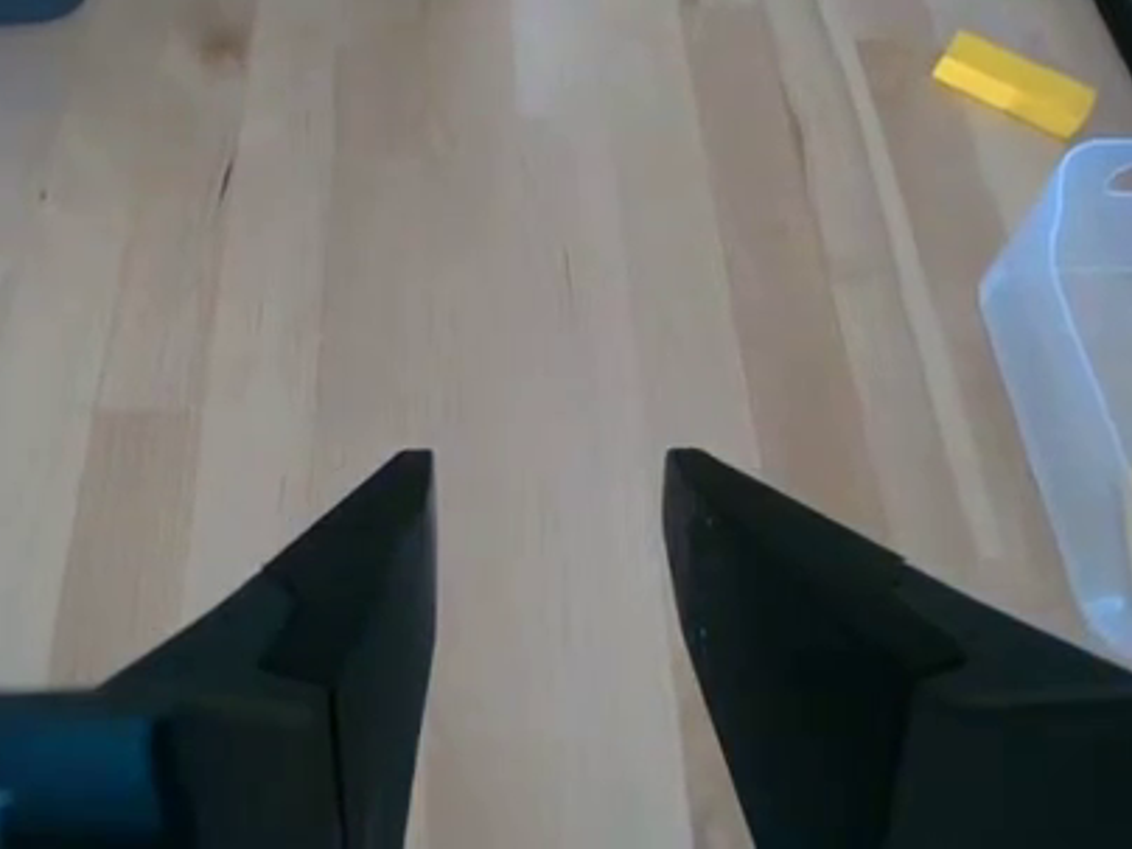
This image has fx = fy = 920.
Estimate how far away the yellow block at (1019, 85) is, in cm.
45.1
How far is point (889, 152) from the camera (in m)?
0.461
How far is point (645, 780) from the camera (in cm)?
32.5
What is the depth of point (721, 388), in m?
0.398
